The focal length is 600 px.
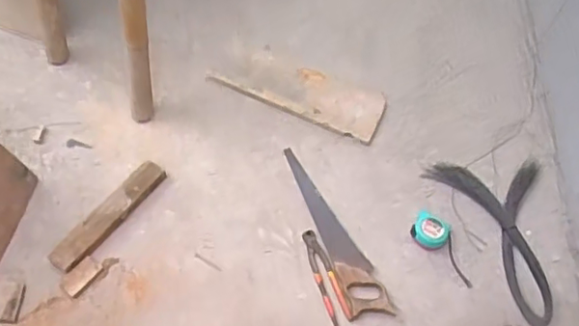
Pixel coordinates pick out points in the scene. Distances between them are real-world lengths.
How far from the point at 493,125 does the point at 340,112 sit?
0.40 metres

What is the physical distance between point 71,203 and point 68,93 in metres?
0.32

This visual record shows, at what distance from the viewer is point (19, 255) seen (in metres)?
1.33

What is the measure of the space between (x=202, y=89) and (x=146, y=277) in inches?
20.24

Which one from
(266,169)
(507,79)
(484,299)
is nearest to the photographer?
(484,299)

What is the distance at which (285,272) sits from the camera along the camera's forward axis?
1337 mm

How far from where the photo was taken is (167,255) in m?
1.37

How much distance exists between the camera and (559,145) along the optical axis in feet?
4.90

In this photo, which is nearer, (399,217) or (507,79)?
(399,217)

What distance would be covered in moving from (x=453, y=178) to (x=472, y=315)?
34.3cm

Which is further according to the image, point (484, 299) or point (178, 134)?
point (178, 134)

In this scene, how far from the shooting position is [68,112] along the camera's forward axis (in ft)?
4.99

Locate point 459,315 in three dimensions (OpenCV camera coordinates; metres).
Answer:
(0.369, 0.332, 1.298)

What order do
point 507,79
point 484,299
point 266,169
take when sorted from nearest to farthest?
point 484,299
point 266,169
point 507,79

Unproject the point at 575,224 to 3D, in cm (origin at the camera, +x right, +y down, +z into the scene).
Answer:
(65.8, 14.1, 137.7)

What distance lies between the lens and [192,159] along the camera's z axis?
1.49 meters

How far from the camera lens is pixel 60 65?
1.59 metres

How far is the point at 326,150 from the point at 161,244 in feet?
1.52

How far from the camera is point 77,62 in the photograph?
1598 millimetres

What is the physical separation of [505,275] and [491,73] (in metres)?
0.59

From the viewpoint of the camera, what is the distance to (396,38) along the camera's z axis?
1.74 meters

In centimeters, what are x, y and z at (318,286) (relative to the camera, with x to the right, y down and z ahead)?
(6.4, 26.9, 130.0)
